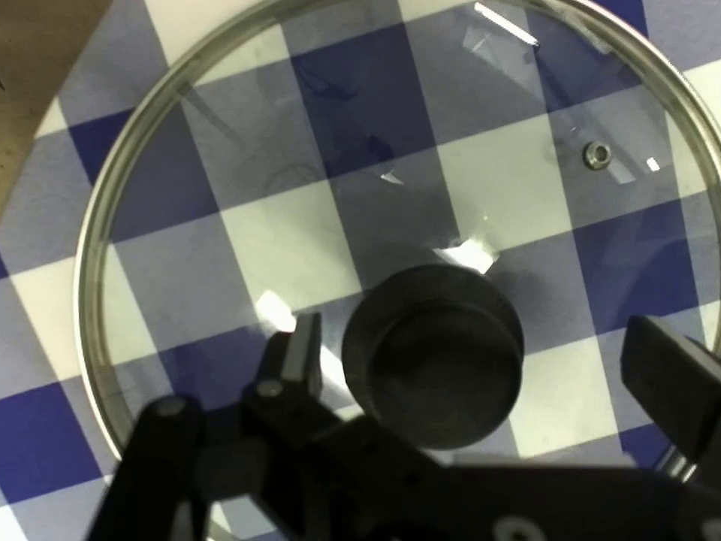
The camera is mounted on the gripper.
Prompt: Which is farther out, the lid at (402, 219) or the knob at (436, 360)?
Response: the lid

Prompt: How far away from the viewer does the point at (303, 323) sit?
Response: 14.6 cm

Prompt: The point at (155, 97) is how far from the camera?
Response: 18.3 cm

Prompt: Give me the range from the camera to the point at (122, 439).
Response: 21.1 cm

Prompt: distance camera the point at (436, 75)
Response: 18.6 cm

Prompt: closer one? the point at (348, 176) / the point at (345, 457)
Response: the point at (345, 457)

